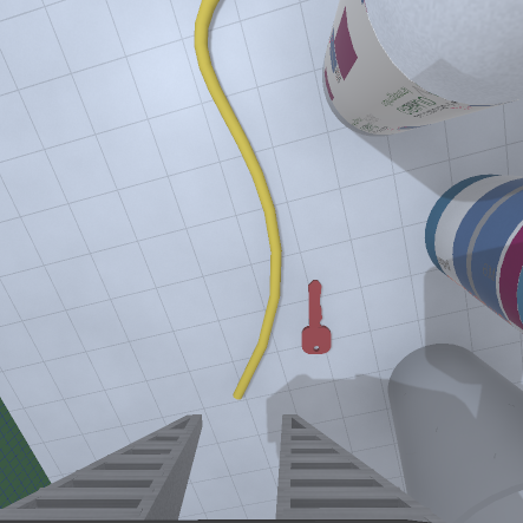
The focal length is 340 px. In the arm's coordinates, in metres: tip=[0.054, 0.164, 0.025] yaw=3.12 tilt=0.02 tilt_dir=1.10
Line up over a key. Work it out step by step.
Key: at (315, 328)
Spot straight below the gripper: (267, 297)
Offset right in the picture ≈ 0.028 m
Offset up in the picture ≈ -0.020 m
Picture right, in the arm's axes = (cos(yaw), sin(yaw)) = (cos(3.12), sin(3.12)) = (-1.000, 0.022)
Picture up, in the arm's axes = (-sin(yaw), cos(yaw)) = (-0.022, -1.000)
Move = offset right * picture right + offset up * picture up = 0.028 * (-1.000, 0.022) + (-0.020) * (-0.022, -1.000) = (-0.028, 0.021) m
Target = tip + move = (0.054, 0.164) + (-0.028, 0.021) = (0.026, 0.185) m
Length of the move = sqrt((-0.028)^2 + 0.021^2) = 0.035 m
Lined up to begin with (within 0.02 m)? 0.035 >= 0.02, so no
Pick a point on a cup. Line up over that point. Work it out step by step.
Cup: at (512, 449)
Spot straight below the gripper: (267, 297)
Offset right in the picture ≈ 0.096 m
Offset up in the picture ≈ -0.023 m
Picture right, in the arm's axes = (cos(yaw), sin(yaw)) = (cos(3.12), sin(3.12)) = (-1.000, 0.022)
Picture up, in the arm's axes = (-sin(yaw), cos(yaw)) = (-0.022, -1.000)
Move = offset right * picture right + offset up * picture up = 0.096 * (-1.000, 0.022) + (-0.023) * (-0.022, -1.000) = (-0.095, 0.025) m
Target = tip + move = (0.054, 0.164) + (-0.095, 0.025) = (-0.041, 0.189) m
Length of the move = sqrt((-0.095)^2 + 0.025^2) = 0.098 m
Lined up to begin with (within 0.02 m)? 0.098 >= 0.02, so no
